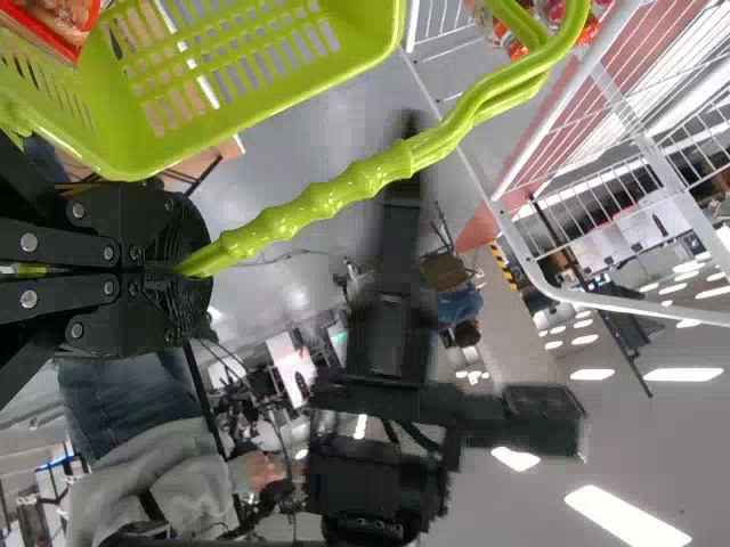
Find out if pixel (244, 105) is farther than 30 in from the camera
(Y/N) N
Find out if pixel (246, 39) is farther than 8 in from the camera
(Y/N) Y
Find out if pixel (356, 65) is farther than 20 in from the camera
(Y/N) N
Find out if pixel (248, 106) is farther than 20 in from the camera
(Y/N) N
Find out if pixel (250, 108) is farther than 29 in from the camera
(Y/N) N
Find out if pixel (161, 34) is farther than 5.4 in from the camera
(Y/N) Y
